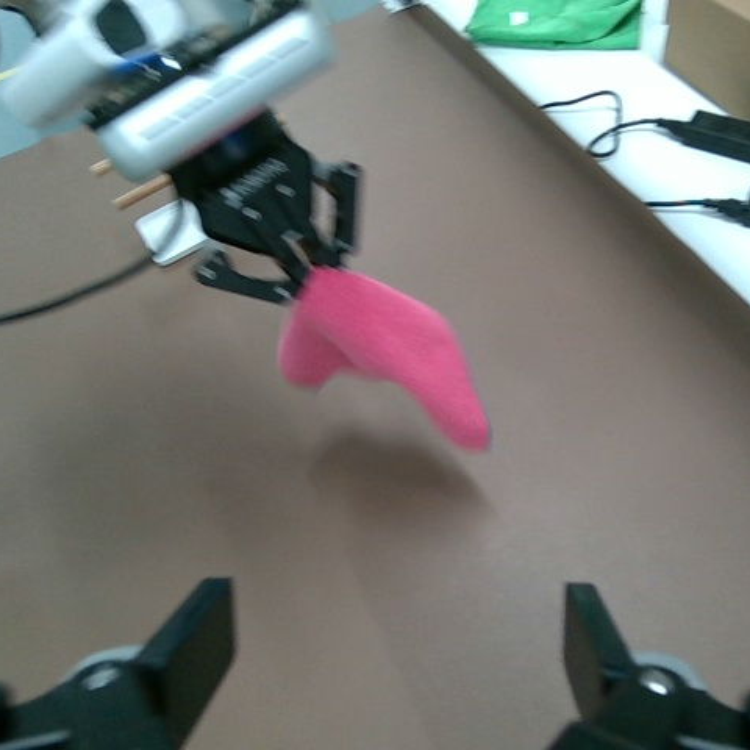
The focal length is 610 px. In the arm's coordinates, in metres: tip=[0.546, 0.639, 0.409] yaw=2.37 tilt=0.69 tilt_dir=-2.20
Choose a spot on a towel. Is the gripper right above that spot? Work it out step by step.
Towel: pixel (386, 357)
Where the gripper would land: (488, 705)
Error right in the image ≈ -0.051 m
Error up in the image ≈ 0.213 m
Image right, in the arm's axes = (cos(yaw), sin(yaw)) = (cos(2.37), sin(2.37)) = (-0.717, 0.697)
Image up, in the arm's axes = (-sin(yaw), cos(yaw)) = (-0.697, -0.717)
Move = error right × image right + error up × image up = -0.051 × (-0.717, 0.697) + 0.213 × (-0.697, -0.717) = (-0.112, -0.188) m
Target = tip + move = (0.546, 0.639) + (-0.112, -0.188) = (0.434, 0.451) m
Distance to move = √((-0.112)² + (-0.188)²) = 0.219 m
Lined up (within 0.02 m)? 0.219 ≥ 0.02, so no
